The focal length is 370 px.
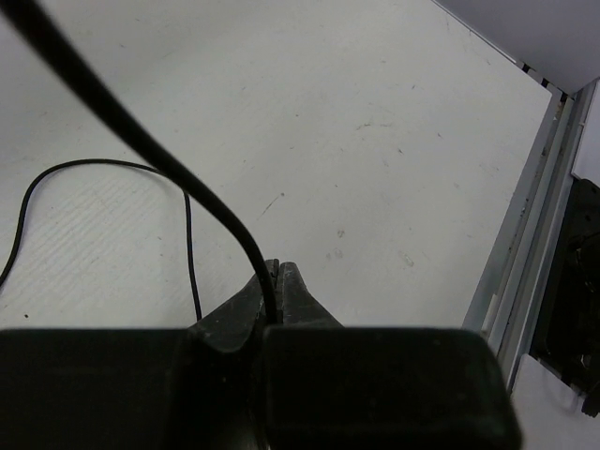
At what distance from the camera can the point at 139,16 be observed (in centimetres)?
27.9

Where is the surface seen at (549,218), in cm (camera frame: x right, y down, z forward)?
(23.5, -0.9, 33.3)

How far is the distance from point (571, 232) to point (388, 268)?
192mm

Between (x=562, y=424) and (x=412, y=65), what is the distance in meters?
0.319

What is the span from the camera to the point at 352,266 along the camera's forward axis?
24.7 cm

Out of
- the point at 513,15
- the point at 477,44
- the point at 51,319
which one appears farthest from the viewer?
the point at 513,15

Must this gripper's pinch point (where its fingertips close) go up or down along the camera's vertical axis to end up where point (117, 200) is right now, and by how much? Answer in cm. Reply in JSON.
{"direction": "up", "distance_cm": 3.4}

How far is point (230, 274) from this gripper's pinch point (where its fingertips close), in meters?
0.078

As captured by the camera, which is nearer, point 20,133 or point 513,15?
point 20,133

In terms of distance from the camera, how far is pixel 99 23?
265mm

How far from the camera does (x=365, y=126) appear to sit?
0.304 m

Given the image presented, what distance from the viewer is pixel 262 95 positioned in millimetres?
284

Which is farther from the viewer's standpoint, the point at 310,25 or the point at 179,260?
the point at 310,25

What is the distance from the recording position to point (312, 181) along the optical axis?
26.5cm

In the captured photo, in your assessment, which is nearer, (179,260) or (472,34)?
(179,260)

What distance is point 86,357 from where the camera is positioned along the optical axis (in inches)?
1.30

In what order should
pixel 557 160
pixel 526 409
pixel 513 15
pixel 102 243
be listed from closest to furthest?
pixel 102 243 → pixel 526 409 → pixel 557 160 → pixel 513 15

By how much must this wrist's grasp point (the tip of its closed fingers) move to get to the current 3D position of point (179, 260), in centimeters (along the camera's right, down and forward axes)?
(-6.1, 0.2, 6.5)

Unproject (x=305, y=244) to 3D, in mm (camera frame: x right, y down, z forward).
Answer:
(8, 10, 243)

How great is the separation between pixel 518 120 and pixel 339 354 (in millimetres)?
430

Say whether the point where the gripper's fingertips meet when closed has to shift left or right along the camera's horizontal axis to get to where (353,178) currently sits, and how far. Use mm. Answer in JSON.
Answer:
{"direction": "right", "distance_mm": 51}

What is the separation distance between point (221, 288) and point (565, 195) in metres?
0.339

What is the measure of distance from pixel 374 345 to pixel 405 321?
8.88 inches

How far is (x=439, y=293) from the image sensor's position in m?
0.260

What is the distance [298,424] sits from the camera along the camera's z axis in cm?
2.9

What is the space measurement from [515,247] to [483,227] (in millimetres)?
40

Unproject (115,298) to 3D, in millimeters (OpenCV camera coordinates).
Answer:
(-95, 37, 196)
